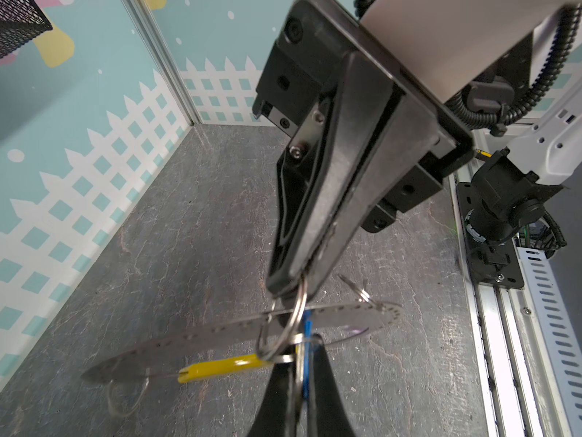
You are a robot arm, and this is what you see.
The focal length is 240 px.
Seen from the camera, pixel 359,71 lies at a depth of 3.3 inches.
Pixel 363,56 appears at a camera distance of 3.3 inches.
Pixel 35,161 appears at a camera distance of 18.0 inches.
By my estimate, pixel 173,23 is 23.5 inches from the camera.
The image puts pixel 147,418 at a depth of 14.3 inches.
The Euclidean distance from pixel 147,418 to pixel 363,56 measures 18.9 inches.
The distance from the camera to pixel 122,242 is 21.6 inches.
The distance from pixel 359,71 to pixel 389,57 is 0.8 inches.
